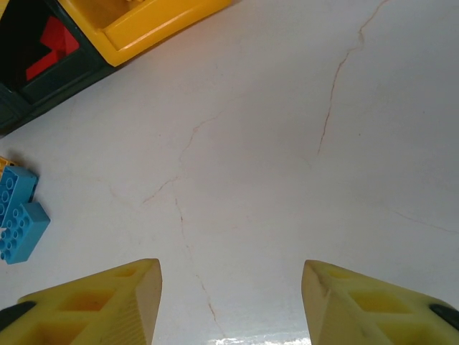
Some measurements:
Operator: Which lateral direction should the blue brick @ (26,226) be displaced in so that it is horizontally centred in the frame, the camera remaining stationary?
Robot: Right.
Operator: Compared to the blue brick @ (26,226), is the yellow plastic bin @ (122,28) down or up on screen?
Robot: Up.
Operator: Would the yellow plastic bin @ (122,28) have to shift to the right or to the left to be centred horizontally in the shot?
Robot: Right.
Operator: Would the fingertips undershoot the level of the blue brick @ (26,226) were the gripper moved 24 cm forward along its axis? True or false?
Robot: False.
